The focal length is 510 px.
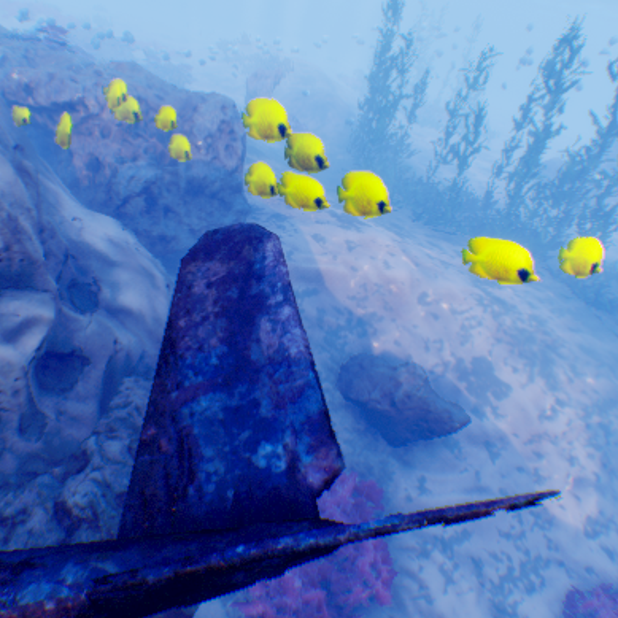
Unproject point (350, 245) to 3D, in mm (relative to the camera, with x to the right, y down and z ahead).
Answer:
(1073, -1764, 13389)

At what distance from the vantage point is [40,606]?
300 cm

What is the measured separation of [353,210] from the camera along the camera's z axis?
5.34 metres

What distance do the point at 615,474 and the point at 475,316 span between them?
14.1ft

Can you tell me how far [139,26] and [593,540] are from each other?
163 ft

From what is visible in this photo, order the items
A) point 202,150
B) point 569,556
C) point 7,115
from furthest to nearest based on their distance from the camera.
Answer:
point 202,150, point 569,556, point 7,115

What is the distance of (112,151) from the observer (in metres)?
11.0

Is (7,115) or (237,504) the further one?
(7,115)

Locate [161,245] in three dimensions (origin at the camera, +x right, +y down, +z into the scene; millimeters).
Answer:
(-3406, -1518, 11436)

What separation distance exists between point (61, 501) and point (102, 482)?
15.2 inches

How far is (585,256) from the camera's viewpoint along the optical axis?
18.7 ft

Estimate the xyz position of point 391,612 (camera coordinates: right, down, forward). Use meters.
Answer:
(1.30, 4.77, 9.10)

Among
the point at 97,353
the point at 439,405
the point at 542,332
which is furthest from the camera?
the point at 542,332

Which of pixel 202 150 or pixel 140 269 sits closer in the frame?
pixel 140 269

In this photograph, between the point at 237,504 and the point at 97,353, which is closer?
the point at 237,504

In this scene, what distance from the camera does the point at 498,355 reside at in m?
12.9

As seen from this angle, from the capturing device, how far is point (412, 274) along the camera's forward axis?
13.4 metres

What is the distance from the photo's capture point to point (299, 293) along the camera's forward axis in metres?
12.1

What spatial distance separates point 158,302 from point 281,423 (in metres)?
5.93

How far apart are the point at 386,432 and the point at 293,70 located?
2660cm

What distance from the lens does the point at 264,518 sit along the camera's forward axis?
3.61m

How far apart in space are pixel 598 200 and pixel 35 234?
1593 cm

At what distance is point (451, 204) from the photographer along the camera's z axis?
58.9 ft
